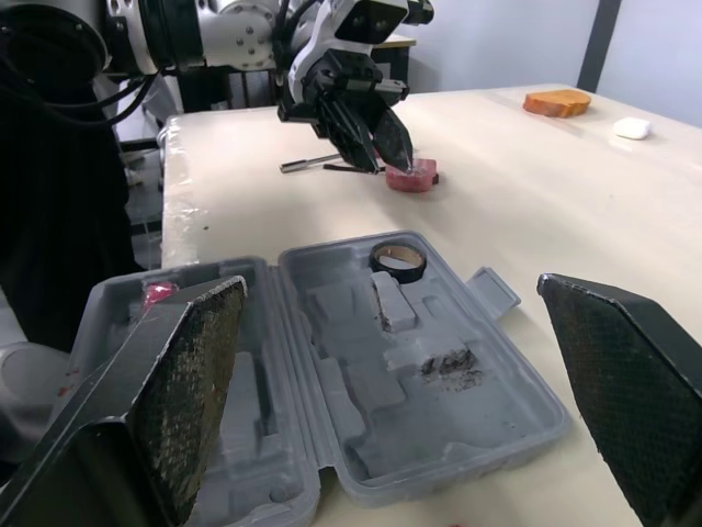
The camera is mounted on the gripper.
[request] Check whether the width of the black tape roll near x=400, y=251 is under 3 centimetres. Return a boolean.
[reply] False
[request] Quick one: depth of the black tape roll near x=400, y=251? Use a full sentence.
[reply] Seen from the camera, the black tape roll near x=400, y=251 lies at a depth of 13.2 inches.
